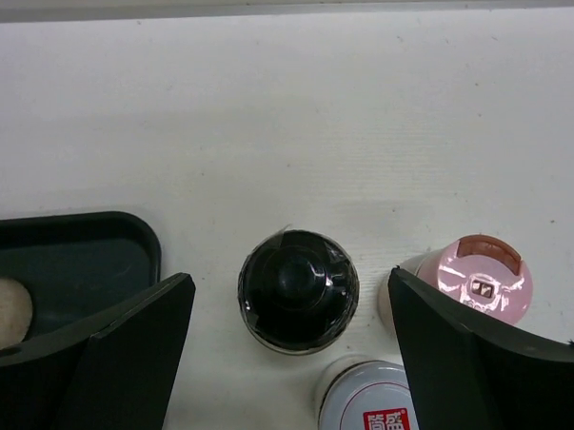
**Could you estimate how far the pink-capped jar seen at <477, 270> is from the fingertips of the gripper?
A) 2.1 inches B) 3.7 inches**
B

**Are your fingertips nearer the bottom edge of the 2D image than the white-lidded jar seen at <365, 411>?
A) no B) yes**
A

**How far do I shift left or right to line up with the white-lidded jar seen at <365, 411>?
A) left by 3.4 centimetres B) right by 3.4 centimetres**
B

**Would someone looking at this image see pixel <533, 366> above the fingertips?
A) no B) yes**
A

